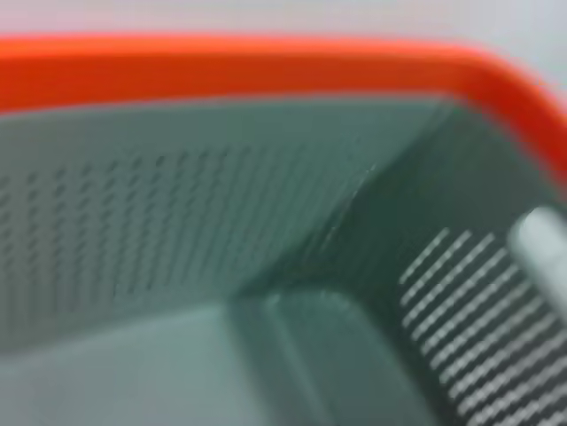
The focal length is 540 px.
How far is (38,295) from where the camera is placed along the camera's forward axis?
0.273 m

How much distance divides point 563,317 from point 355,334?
0.455 feet

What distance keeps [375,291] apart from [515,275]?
3.86 inches

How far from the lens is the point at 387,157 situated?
29.9 centimetres

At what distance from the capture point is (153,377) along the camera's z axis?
12.54 inches

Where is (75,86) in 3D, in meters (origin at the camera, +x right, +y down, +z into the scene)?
(-0.070, -0.045, 0.188)

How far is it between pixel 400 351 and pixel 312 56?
221 millimetres

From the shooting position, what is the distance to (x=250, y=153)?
0.829ft

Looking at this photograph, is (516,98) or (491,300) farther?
(491,300)

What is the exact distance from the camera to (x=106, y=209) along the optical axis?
0.797 feet

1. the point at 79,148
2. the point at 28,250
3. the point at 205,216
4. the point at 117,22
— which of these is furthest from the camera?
the point at 205,216

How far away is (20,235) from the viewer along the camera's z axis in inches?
9.12

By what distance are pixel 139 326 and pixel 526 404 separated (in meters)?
0.227

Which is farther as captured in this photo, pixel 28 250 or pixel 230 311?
pixel 230 311

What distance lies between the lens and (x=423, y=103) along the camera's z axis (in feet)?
0.898

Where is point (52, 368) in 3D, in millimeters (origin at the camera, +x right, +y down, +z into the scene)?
(-125, 85, 304)

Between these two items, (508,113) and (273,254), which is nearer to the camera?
(508,113)

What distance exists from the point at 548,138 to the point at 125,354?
0.844 feet

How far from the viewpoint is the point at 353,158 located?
0.945 ft

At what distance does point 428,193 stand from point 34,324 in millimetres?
228

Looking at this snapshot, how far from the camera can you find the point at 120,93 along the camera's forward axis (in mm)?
199

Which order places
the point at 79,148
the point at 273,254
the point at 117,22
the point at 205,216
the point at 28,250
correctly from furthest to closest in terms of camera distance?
the point at 273,254
the point at 205,216
the point at 28,250
the point at 79,148
the point at 117,22

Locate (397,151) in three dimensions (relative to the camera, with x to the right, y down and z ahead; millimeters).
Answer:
(65, -36, 296)
